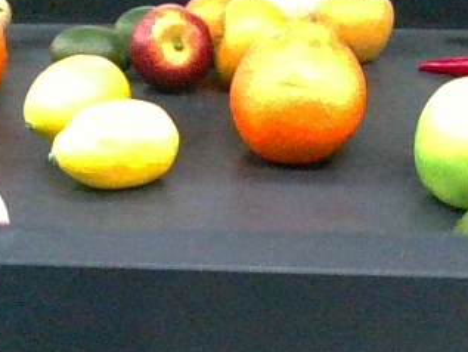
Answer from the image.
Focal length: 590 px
* **grip width for the red apple near (171,46):** 7.6 centimeters
* **distance from the small yellow fruit near (120,142) to the red apple near (171,46):** 21.0 centimeters
* **the small yellow fruit near (120,142) longest dimension:** 8.1 centimeters
* **the small yellow fruit near (120,142) width across:** 5.7 centimeters
* **estimated depth of the red apple near (171,46):** 53.7 centimeters
